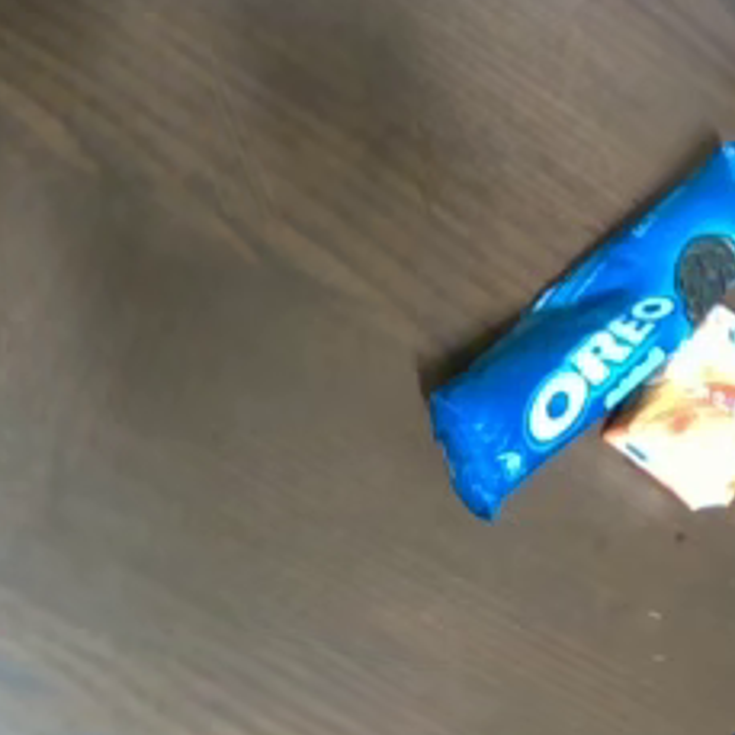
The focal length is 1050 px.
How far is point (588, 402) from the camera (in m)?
0.409
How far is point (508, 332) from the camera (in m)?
0.439
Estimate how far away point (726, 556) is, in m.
0.454
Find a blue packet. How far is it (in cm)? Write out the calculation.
Pixel: (608, 322)
Edges: (563, 279), (651, 378)
Apparent span = √((651 - 563)² + (378 - 279)²) = 132 px
Physical span ≈ 5.4 cm
Depth = focal length · physical span / apparent span = 1050 · 5.4 / 132 = 43.0 cm
